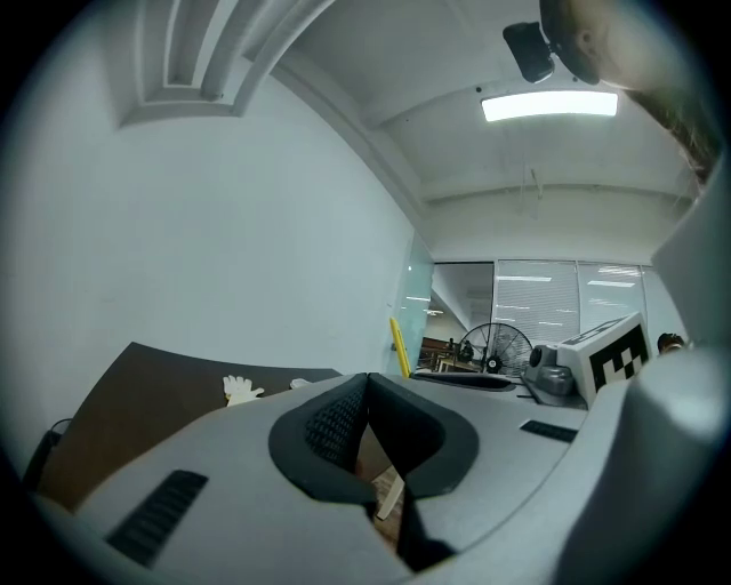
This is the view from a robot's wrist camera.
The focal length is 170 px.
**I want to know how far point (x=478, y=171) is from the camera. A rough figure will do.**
2.41 metres, roughly.

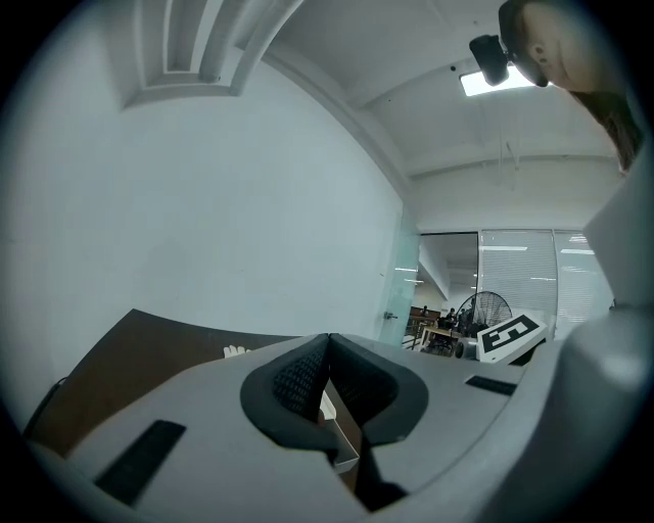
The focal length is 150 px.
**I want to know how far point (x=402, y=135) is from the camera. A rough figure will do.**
2.20 metres, roughly.

